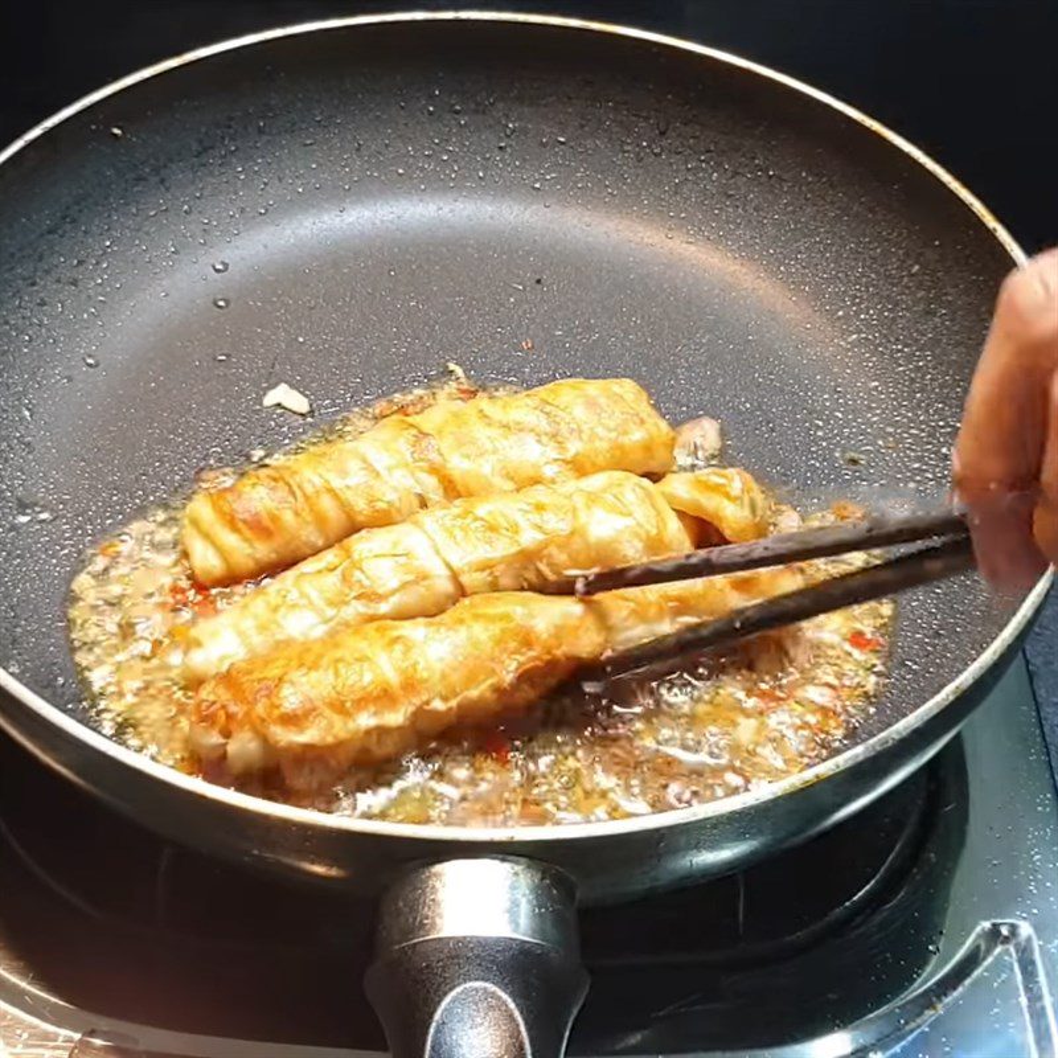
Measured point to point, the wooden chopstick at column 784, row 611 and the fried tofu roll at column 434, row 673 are 8.7cm apart.
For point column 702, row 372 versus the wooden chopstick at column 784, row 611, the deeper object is point column 702, row 372.
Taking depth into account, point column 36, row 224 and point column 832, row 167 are 23.5cm apart.
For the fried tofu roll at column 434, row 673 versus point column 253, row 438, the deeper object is point column 253, row 438.
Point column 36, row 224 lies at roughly 57.8cm from the camera.
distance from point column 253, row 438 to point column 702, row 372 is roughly 12.9cm
